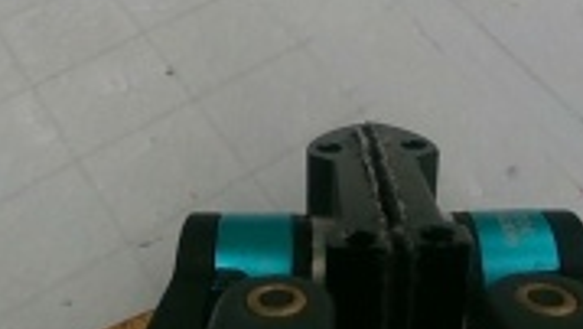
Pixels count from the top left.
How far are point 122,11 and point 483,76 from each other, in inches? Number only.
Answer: 3
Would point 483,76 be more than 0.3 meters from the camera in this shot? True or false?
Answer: false
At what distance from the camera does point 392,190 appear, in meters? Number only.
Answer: 0.08
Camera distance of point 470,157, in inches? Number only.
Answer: 5
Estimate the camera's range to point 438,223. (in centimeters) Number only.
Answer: 7
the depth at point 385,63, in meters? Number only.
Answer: 0.14
